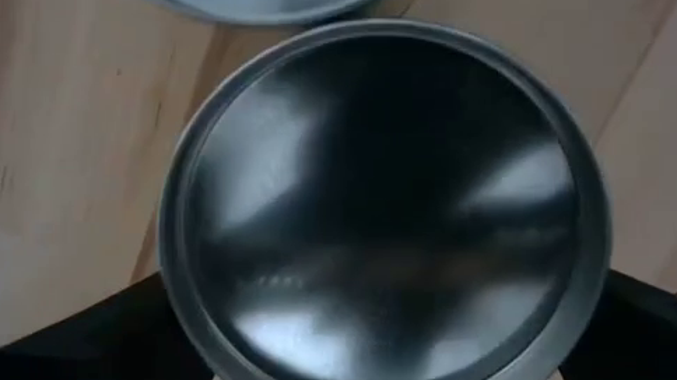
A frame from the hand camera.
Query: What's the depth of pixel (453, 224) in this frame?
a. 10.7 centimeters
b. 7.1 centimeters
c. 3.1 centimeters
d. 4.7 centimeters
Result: b
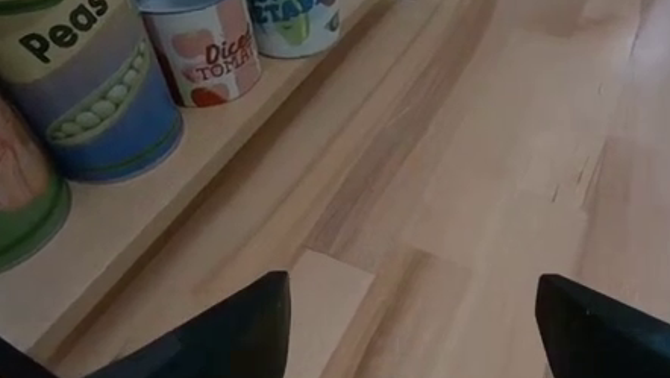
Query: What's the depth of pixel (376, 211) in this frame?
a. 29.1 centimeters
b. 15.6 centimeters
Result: a
